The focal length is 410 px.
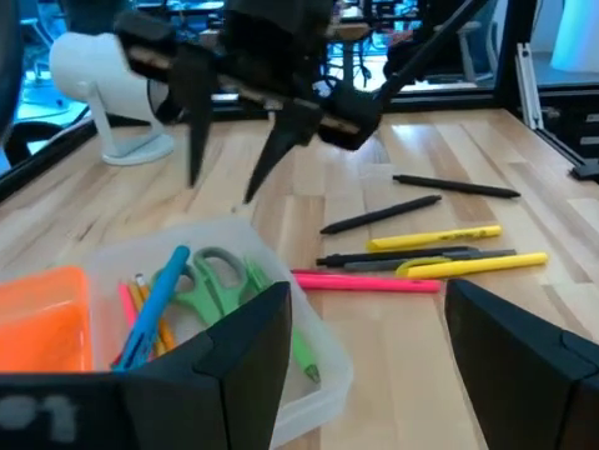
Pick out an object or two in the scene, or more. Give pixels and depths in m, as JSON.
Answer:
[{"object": "pink pen", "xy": [363, 281], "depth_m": 0.326}]

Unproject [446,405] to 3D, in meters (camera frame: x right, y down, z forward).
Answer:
(0.089, 0.110, 0.236)

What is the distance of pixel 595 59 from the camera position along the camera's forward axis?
2.831m

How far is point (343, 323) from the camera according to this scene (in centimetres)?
30.2

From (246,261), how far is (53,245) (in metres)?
0.223

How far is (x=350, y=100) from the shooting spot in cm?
28.7

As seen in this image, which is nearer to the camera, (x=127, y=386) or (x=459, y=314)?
(x=127, y=386)

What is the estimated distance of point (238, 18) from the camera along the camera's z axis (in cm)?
26.4

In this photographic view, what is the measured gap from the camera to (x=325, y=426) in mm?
235

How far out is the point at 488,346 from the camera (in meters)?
0.079

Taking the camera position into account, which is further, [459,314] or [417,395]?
[417,395]

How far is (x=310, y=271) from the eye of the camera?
0.350m

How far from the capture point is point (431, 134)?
0.615 metres

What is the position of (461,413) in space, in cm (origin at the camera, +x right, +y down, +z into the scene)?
(9.6, 11.2, 23.0)

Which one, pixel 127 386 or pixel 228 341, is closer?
pixel 127 386

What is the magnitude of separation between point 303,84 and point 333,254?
0.149m

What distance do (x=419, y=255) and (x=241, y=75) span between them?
0.207 meters

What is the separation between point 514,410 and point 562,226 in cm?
38.0
